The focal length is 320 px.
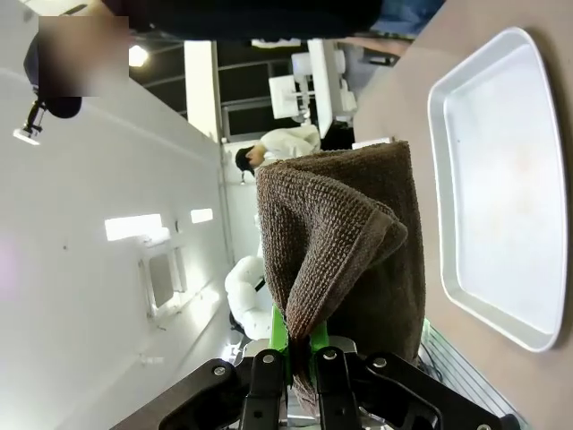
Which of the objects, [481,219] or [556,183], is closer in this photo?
[556,183]

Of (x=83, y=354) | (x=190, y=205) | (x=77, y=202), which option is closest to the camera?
(x=83, y=354)

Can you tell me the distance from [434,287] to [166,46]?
724.6 cm

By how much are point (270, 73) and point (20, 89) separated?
17.790ft

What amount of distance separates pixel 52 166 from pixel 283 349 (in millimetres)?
2294

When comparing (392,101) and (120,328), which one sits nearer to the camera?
(392,101)

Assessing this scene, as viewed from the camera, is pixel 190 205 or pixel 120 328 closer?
pixel 120 328

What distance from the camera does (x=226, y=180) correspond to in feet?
19.80

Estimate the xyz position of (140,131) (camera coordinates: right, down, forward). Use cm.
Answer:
(-153.7, -94.7, 310.8)

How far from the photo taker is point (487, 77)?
34.2cm

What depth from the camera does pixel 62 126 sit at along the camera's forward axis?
1.85m

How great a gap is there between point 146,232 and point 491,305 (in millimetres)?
3161

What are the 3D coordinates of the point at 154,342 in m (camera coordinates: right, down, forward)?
(-1.278, 1.168, 2.840)

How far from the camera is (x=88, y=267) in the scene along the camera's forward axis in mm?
2058

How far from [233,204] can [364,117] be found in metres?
5.15

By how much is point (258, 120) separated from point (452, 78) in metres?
6.13

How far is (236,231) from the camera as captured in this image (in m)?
6.04

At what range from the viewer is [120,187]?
2.65 meters

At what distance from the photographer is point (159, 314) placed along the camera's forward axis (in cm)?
307.4

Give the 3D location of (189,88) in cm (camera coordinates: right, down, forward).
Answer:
(-196.4, -268.7, 603.2)

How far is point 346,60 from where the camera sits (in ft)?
13.98

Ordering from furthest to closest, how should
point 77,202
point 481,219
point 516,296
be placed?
point 77,202, point 481,219, point 516,296

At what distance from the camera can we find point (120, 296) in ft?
7.97
